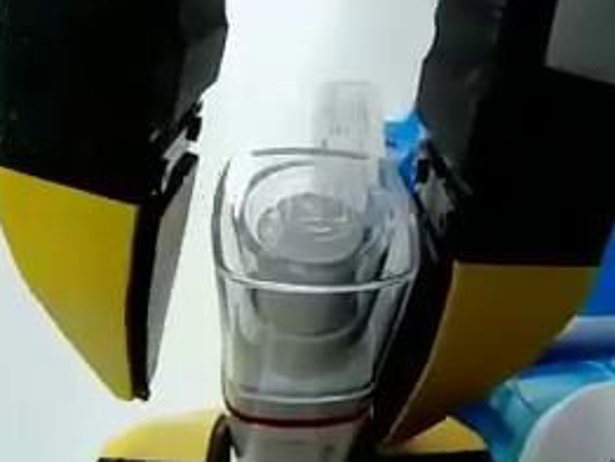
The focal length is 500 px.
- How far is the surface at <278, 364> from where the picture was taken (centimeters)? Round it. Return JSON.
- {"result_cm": 8}
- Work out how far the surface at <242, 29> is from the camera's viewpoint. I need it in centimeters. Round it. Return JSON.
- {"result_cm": 39}
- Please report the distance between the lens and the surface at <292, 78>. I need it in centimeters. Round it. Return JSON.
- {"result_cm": 34}
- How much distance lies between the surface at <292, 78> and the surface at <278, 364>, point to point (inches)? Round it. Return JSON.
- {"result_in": 11}
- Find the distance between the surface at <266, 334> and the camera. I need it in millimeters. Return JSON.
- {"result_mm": 73}
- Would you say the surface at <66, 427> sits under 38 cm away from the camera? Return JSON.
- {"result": true}
